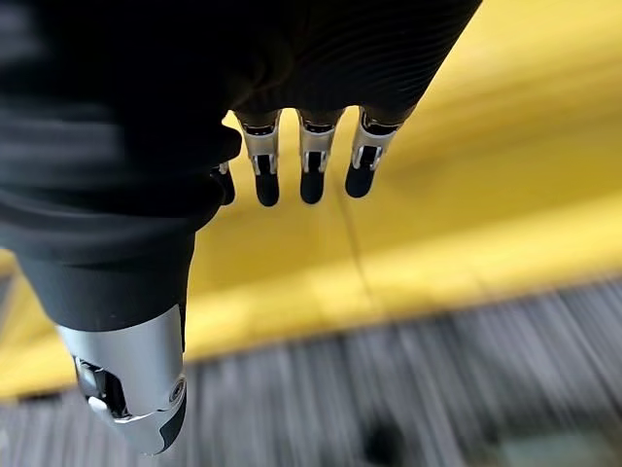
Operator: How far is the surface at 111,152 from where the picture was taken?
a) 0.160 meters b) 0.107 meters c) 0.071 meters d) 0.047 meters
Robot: d
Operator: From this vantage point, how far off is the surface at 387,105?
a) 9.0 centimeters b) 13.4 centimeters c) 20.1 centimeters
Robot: a
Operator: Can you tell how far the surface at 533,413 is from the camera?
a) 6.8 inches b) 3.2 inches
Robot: a
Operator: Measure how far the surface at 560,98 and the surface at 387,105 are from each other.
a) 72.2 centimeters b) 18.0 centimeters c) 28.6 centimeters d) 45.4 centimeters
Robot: c
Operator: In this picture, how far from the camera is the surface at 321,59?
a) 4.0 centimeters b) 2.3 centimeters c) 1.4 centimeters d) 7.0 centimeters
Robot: d
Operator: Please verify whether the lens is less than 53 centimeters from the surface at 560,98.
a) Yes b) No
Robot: a
